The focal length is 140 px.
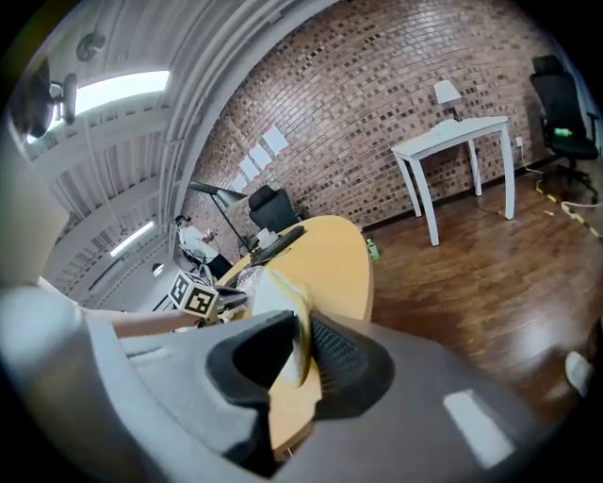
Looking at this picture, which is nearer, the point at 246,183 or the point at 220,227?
the point at 246,183

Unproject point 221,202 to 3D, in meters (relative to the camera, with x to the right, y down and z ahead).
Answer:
(-0.406, -0.189, 0.641)

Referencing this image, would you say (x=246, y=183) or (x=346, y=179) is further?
(x=246, y=183)

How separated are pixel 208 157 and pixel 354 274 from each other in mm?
2728

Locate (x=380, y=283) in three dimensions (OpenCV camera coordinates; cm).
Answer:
(61.6, 34.7, 102.8)

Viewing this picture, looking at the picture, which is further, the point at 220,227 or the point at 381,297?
the point at 220,227

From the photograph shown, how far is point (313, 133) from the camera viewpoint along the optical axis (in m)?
1.271

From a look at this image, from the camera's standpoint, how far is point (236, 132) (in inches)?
59.71

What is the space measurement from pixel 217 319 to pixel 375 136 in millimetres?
1677

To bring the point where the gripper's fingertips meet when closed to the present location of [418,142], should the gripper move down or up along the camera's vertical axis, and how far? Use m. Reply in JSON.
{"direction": "up", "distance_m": 0.753}

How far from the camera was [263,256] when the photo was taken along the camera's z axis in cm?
56.1

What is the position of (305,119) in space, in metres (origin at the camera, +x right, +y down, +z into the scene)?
(0.027, -1.247, 1.204)

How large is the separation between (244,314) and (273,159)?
68.76 inches

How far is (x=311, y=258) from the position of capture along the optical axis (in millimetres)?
374

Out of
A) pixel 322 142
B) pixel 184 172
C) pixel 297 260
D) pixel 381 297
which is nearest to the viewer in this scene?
pixel 297 260

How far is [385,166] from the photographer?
120.6cm

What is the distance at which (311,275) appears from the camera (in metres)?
0.304

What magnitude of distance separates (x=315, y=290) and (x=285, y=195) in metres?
1.440

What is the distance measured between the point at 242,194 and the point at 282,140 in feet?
3.921

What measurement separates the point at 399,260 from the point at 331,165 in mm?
1163

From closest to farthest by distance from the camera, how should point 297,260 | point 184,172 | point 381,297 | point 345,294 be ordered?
point 345,294 < point 297,260 < point 381,297 < point 184,172

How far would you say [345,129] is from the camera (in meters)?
1.146

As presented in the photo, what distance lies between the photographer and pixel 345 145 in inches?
48.81

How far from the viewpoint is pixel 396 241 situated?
1259 mm

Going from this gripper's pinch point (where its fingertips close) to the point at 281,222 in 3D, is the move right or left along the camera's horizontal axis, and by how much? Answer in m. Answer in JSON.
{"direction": "left", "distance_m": 0.242}

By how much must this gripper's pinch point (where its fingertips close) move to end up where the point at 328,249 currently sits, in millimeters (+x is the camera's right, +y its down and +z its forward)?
(71, -29, 248)

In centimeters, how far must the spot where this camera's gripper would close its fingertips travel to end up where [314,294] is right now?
15.2
